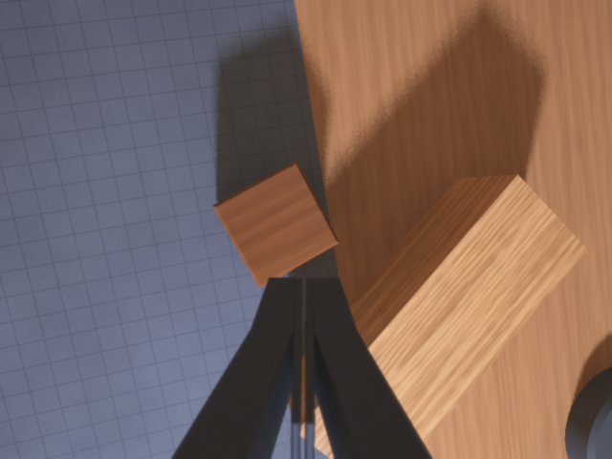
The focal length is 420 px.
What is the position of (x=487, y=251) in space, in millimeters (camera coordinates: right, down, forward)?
(83, 10, 191)

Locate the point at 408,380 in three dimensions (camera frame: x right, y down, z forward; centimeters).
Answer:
(4.7, 6.8, 19.0)

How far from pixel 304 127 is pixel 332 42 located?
0.048m

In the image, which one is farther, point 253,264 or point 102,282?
point 102,282

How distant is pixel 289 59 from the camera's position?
0.723 ft

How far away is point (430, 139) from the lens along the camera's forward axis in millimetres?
238

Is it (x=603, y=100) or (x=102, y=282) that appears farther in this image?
(x=603, y=100)

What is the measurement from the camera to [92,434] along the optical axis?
0.723ft

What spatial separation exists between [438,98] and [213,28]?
12.7 cm

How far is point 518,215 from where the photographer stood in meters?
0.192

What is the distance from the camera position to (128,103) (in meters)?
0.209

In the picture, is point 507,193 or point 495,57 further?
point 495,57

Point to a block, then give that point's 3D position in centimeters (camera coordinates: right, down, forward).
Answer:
(276,224), at (-1.3, -0.2, 18.5)

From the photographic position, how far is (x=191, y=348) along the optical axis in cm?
22.5

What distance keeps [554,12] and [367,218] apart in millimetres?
163

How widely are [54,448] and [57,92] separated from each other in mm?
182

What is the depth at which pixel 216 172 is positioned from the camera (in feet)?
0.719

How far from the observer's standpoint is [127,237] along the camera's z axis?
215 millimetres
